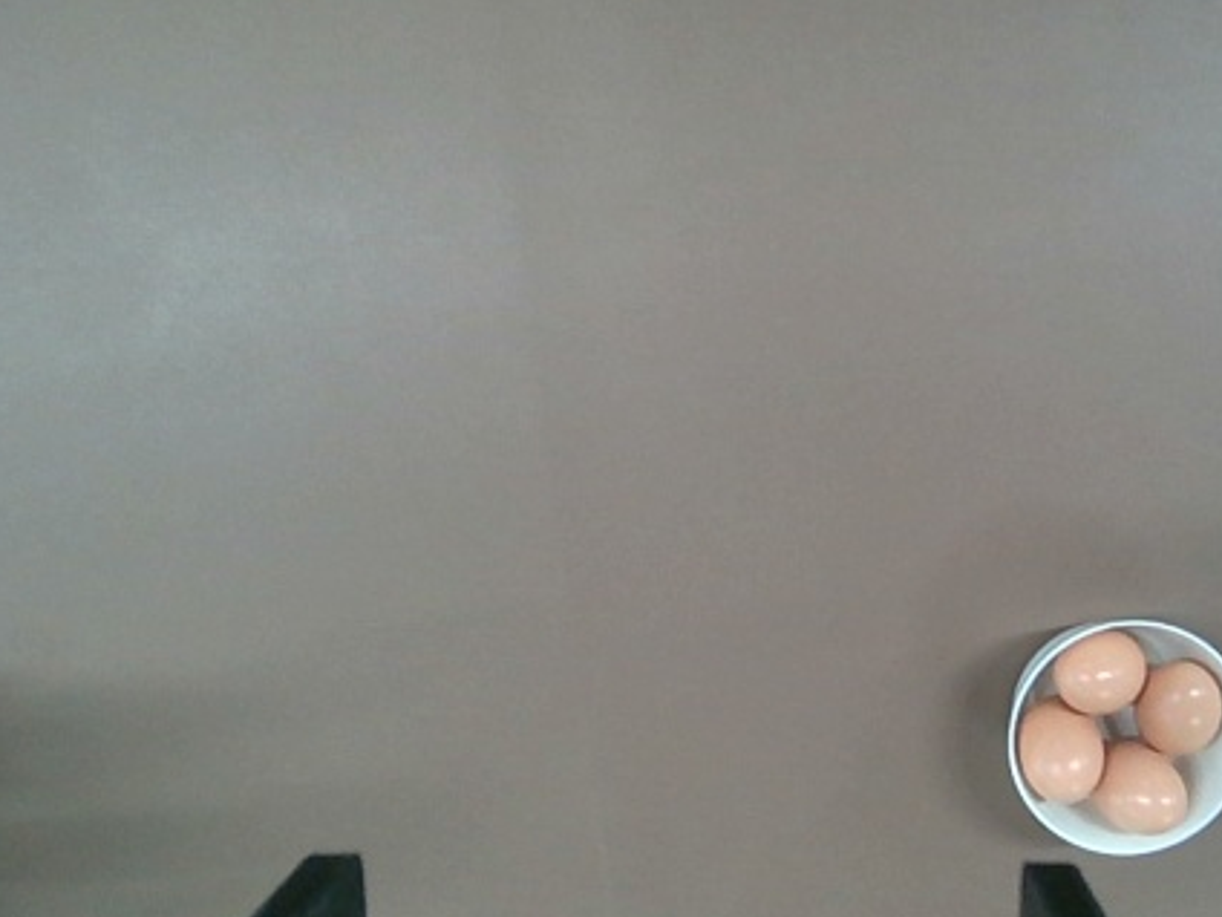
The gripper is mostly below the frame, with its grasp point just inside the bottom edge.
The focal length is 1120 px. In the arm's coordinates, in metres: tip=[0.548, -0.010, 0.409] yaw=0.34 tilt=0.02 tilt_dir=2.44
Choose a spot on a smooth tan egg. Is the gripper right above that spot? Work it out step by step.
Smooth tan egg: at (1099, 676)
Spot straight below the gripper: (756, 519)
Gap right in the image ≈ 0.165 m
Gap up in the image ≈ -0.071 m
Image right, in the arm's axes = (cos(yaw), sin(yaw)) = (cos(0.34), sin(0.34)) = (0.943, 0.333)
Image up, in the arm's axes = (-sin(yaw), cos(yaw)) = (-0.333, 0.943)
Move = gap right * image right + gap up * image up = 0.165 * (0.943, 0.333) + (-0.071) * (-0.333, 0.943) = (0.179, -0.012) m
Target = tip + move = (0.548, -0.010) + (0.179, -0.012) = (0.727, -0.022) m
Distance to move = sqrt(0.179^2 + (-0.012)^2) = 0.179 m
Lined up (within 0.02 m)? 0.179 >= 0.02, so no
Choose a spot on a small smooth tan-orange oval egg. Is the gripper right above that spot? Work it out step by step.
Small smooth tan-orange oval egg: at (1062, 742)
Spot straight below the gripper: (756, 519)
Gap right in the image ≈ 0.147 m
Gap up in the image ≈ -0.104 m
Image right, in the arm's axes = (cos(yaw), sin(yaw)) = (cos(0.34), sin(0.34)) = (0.943, 0.333)
Image up, in the arm's axes = (-sin(yaw), cos(yaw)) = (-0.333, 0.943)
Move = gap right * image right + gap up * image up = 0.147 * (0.943, 0.333) + (-0.104) * (-0.333, 0.943) = (0.173, -0.049) m
Target = tip + move = (0.548, -0.010) + (0.173, -0.049) = (0.721, -0.059) m
Distance to move = sqrt(0.173^2 + (-0.049)^2) = 0.180 m
Lined up (within 0.02 m)? 0.180 >= 0.02, so no
